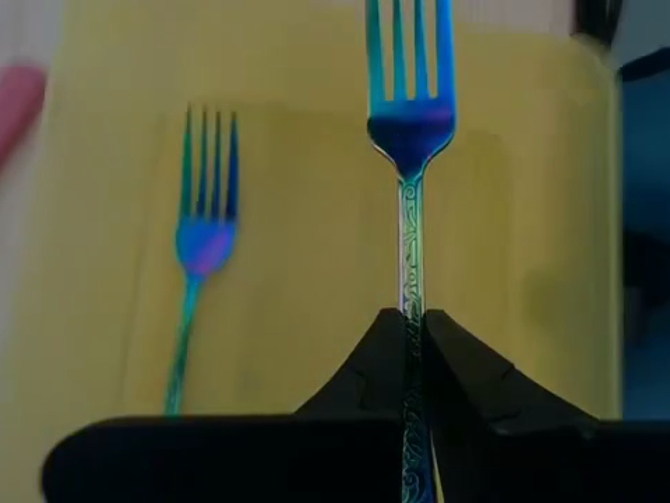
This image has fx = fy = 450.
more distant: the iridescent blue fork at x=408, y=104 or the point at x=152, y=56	the point at x=152, y=56
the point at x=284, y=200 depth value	0.219 meters
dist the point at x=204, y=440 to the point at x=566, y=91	0.265 meters
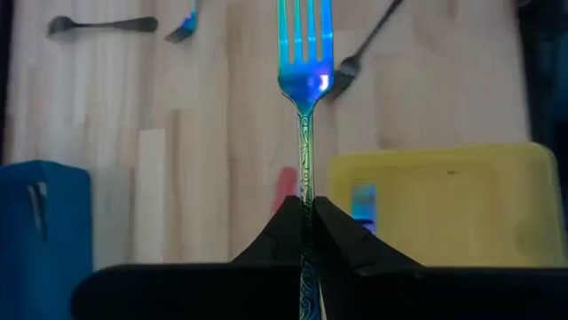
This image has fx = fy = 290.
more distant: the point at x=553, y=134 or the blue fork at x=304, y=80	the point at x=553, y=134
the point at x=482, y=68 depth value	0.321 meters
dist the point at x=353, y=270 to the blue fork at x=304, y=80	0.072 meters
